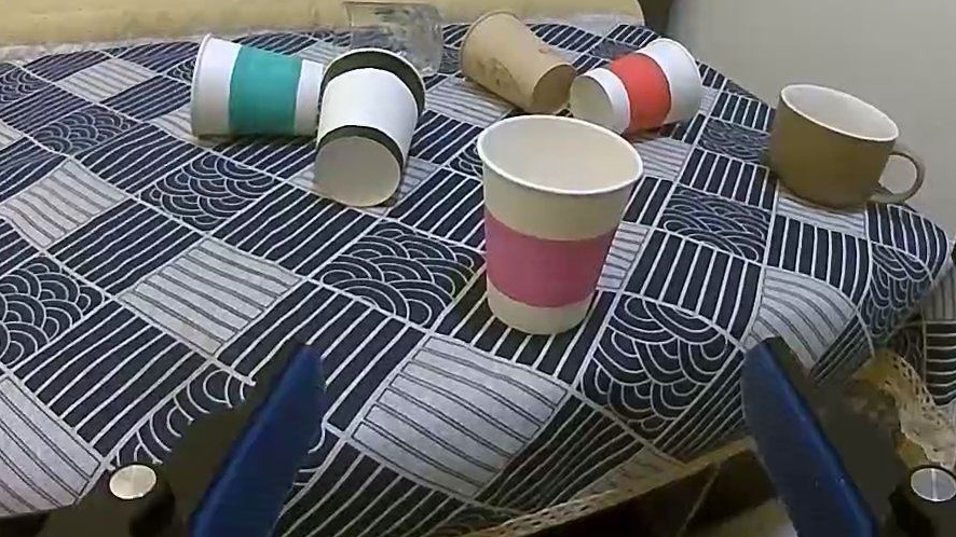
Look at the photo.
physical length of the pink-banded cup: 4.3 inches.
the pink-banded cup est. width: 2.5 inches.
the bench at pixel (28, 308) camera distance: 10.8 inches.
